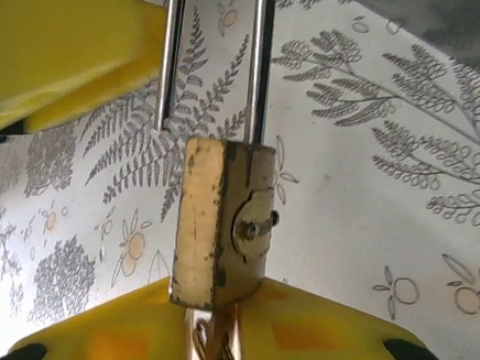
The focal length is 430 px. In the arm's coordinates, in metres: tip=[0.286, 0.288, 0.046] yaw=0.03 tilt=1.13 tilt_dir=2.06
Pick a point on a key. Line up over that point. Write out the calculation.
Key: pixel (218, 351)
Where the gripper would land: (300, 306)
Error right in the image ≈ 0.007 m, ignoring height (the point only appears left of the landing spot because of the viewpoint)
Error up in the image ≈ -0.011 m
Image right, in the arm's axes = (cos(yaw), sin(yaw)) = (cos(0.03), sin(0.03)) = (1.000, 0.030)
Image up, in the arm's axes = (-sin(yaw), cos(yaw)) = (-0.030, 1.000)
Move = error right × image right + error up × image up = 0.007 × (1.000, 0.030) + (-0.011) × (-0.030, 1.000) = (0.007, -0.011) m
Goal = tip + move = (0.286, 0.288) + (0.007, -0.011) = (0.293, 0.277) m
Distance to move = √(0.007² + (-0.011)²) = 0.013 m
Lined up to begin with (within 0.02 m)? 0.013 < 0.02, so yes
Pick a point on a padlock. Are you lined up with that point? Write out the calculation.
Padlock: pixel (220, 218)
Where the gripper would land: (300, 306)
Error right in the image ≈ 0.023 m, ignoring height (the point only appears left of the landing spot because of the viewpoint)
Error up in the image ≈ 0.007 m
Image right, in the arm's axes = (cos(yaw), sin(yaw)) = (cos(0.03), sin(0.03)) = (1.000, 0.030)
Image up, in the arm's axes = (-sin(yaw), cos(yaw)) = (-0.030, 1.000)
Move = error right × image right + error up × image up = 0.023 × (1.000, 0.030) + 0.007 × (-0.030, 1.000) = (0.023, 0.008) m
Goal = tip + move = (0.286, 0.288) + (0.023, 0.008) = (0.309, 0.296) m
Distance to move = √(0.023² + 0.008²) = 0.024 m
Lined up (within 0.02 m)? 0.024 ≥ 0.02, so no
